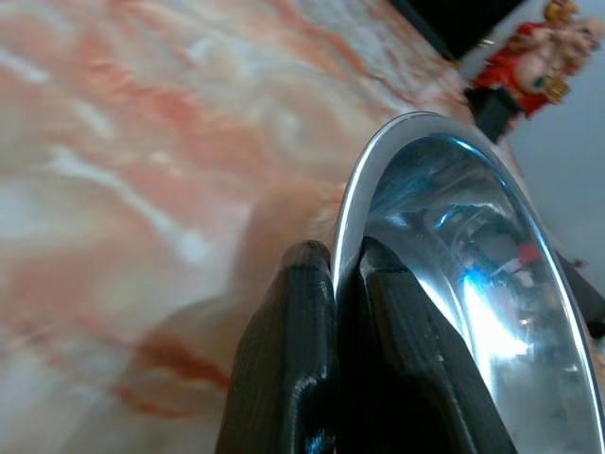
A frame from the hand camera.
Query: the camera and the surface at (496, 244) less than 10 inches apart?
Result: Yes.
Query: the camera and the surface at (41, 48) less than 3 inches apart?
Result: No.
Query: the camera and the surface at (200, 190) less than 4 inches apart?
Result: No.
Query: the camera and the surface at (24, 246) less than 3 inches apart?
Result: No.
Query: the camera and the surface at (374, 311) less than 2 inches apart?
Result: No.
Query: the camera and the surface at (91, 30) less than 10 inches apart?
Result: Yes.
